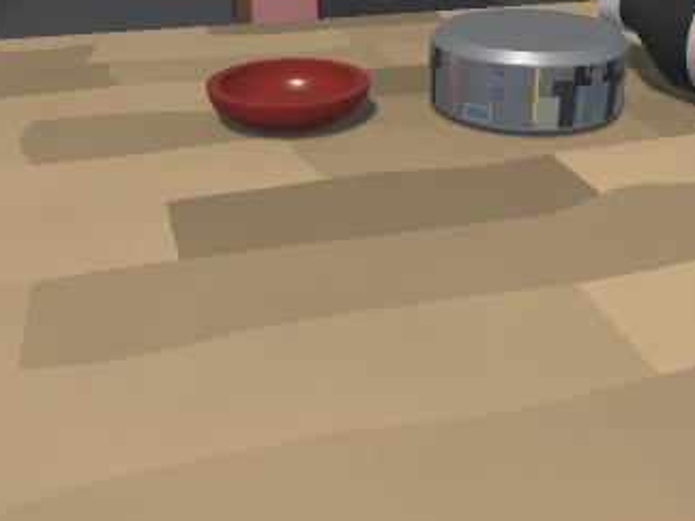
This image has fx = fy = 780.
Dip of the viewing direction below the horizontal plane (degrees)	31
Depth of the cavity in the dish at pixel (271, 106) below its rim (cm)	1.2
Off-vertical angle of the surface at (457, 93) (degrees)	0
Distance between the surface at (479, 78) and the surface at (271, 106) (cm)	8.3
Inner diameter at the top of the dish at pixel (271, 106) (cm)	5.9
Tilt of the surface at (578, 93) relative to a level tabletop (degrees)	90
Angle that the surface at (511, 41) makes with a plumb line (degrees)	89
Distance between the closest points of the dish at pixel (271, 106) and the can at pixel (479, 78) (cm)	2.7
